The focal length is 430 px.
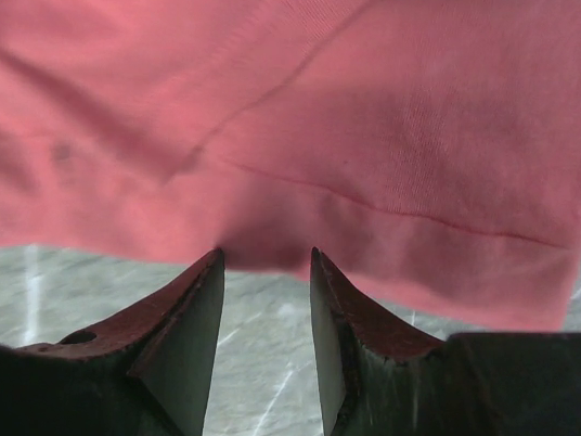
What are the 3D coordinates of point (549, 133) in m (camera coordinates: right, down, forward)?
(0.084, -0.027, 0.139)

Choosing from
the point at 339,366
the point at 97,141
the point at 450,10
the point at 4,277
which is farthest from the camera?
the point at 4,277

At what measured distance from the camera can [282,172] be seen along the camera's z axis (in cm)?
15.0

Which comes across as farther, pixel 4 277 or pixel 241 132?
pixel 4 277

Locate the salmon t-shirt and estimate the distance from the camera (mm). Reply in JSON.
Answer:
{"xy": [283, 115], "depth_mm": 139}

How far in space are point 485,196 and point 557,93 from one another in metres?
0.039

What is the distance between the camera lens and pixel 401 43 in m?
0.126

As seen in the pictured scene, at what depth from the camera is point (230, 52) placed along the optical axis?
4.94 inches

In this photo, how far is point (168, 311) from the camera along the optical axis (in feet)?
0.300

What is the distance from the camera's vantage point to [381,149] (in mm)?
144

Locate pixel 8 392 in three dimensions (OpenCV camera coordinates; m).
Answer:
(-0.027, 0.016, 0.039)

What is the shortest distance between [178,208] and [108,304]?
2.55 inches

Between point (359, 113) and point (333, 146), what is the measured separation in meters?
0.014

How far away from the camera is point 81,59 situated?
0.126 m

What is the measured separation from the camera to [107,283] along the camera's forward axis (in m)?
0.181

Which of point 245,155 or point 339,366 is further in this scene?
point 245,155

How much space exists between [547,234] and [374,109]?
0.082 metres

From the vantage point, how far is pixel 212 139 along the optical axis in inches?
5.67
